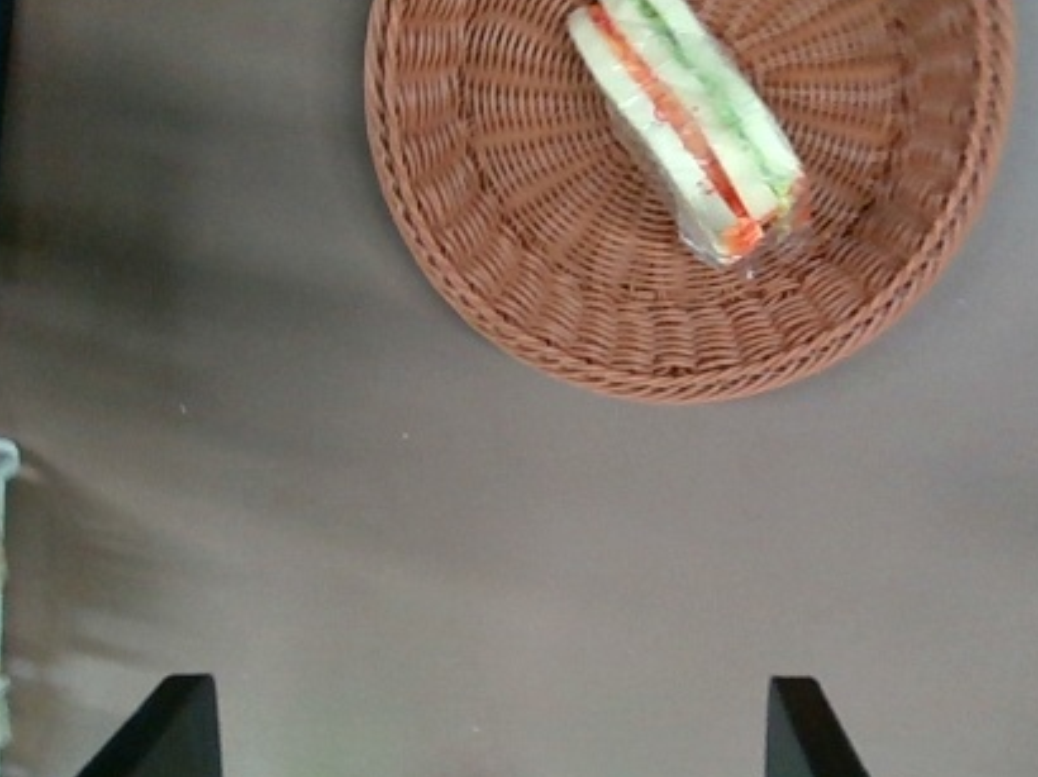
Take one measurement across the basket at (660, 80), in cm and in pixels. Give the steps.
Real size ≈ 29.3 cm
Edge pixels: (368, 80), (1011, 80)
Apparent size = 1011 - 368 = 643 px
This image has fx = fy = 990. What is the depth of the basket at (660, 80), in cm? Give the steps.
Distance from the camera = focal length × real size / apparent size = 990 × 29.3 / 643 = 45.1 cm
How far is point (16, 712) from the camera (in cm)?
68.3
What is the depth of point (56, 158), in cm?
54.2
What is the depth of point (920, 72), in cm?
46.5
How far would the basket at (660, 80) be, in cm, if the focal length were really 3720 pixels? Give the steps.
Distance from the camera = focal length × real size / apparent size = 3720 × 29.3 / 643 = 169.5 cm
